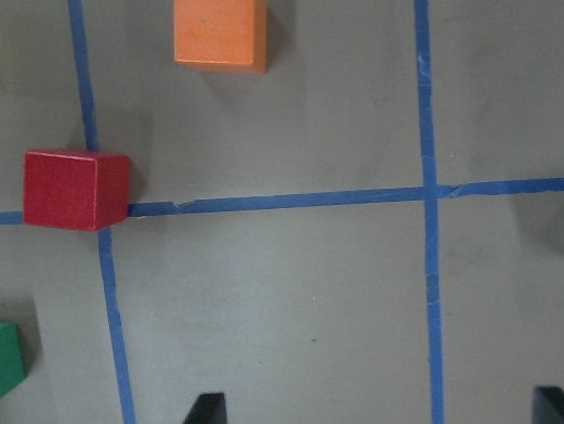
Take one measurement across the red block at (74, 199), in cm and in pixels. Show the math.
Physical span: about 5.2 cm
Opposite edges: (73, 229), (78, 150)
Span in pixels = sqrt((78 - 73)^2 + (229 - 150)^2) = 79 px
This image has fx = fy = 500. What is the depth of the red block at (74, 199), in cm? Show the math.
Distance from the camera = focal length * physical span / span in pixels = 500 * 5.2 / 79 = 32.9 cm
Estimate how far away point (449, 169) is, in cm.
36.7
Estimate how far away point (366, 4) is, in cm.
34.9
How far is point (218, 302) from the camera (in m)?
0.387
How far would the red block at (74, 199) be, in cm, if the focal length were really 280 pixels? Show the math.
Distance from the camera = focal length * physical span / span in pixels = 280 * 5.2 / 79 = 18.4 cm
